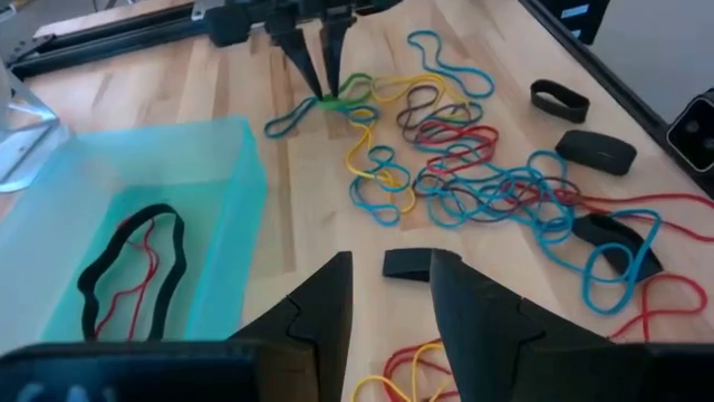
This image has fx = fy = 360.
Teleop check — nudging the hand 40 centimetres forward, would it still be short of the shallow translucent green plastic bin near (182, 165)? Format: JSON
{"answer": false}

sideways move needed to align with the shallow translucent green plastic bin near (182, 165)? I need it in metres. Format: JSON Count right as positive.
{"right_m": -0.183}

